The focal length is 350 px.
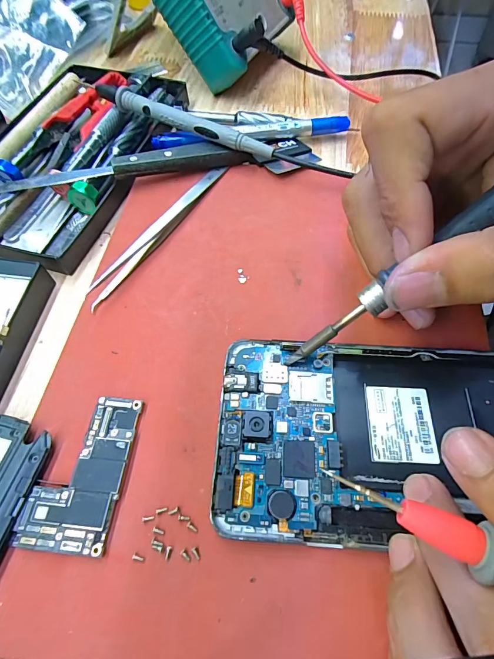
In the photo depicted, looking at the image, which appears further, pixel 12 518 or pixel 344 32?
pixel 344 32

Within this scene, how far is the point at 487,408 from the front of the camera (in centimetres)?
14.6

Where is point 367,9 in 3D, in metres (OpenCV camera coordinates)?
(0.119, -0.315, 0.348)

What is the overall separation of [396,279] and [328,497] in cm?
8.0

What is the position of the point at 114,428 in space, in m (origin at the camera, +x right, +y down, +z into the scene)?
(-0.054, 0.040, 0.143)

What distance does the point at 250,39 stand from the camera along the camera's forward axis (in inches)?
9.20

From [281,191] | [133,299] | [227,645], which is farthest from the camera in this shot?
[281,191]

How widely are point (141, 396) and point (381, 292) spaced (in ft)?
0.349

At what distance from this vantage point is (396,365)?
154 millimetres

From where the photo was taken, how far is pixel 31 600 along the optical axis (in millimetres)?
119

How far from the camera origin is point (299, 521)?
0.406ft

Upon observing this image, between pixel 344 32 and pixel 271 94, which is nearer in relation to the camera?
pixel 271 94

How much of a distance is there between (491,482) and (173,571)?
0.339 feet

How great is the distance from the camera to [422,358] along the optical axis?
154 millimetres

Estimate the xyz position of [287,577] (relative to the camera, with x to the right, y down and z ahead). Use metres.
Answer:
(0.014, 0.086, 0.122)

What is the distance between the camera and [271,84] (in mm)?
282

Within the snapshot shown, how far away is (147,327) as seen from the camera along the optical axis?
17.0 cm

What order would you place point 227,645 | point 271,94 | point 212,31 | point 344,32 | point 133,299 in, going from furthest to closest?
point 344,32, point 271,94, point 212,31, point 133,299, point 227,645

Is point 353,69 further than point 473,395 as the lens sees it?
Yes

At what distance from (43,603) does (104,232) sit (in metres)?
0.175

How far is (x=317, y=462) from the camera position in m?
0.133

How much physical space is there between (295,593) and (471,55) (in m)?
2.449

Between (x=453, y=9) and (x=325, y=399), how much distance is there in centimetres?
237.6
